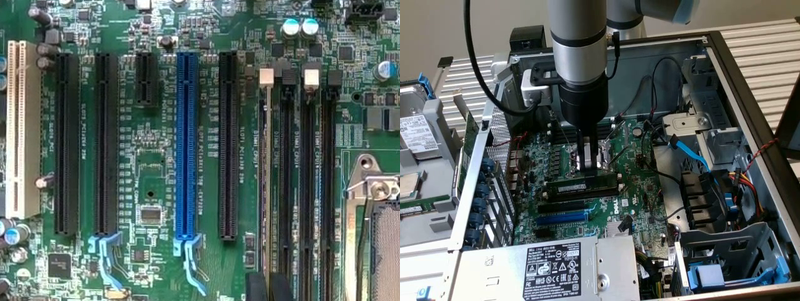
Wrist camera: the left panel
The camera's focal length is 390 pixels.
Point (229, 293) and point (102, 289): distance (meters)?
Best guess: 0.065 meters.
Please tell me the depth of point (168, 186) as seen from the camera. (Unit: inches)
Depth: 7.9 inches.
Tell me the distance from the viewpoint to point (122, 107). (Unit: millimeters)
It's 202 millimeters away.
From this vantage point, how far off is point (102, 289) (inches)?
8.1 inches.
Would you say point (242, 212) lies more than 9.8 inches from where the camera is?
No
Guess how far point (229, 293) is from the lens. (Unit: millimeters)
Point (229, 293) sits about 197 millimeters away.
